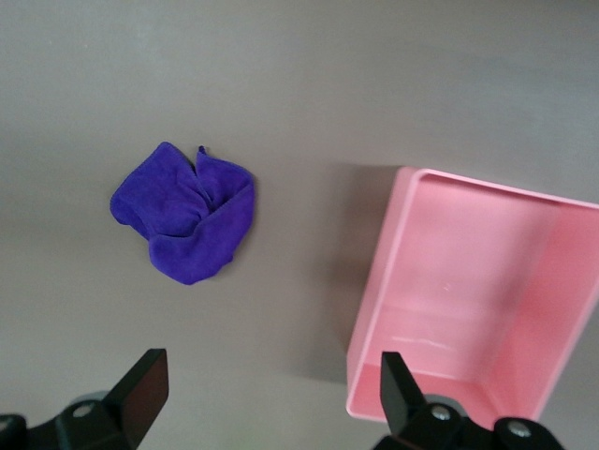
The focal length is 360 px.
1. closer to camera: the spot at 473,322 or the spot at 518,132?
the spot at 518,132
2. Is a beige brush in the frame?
no
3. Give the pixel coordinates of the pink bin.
449,300
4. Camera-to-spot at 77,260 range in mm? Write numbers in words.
five hundred ten millimetres
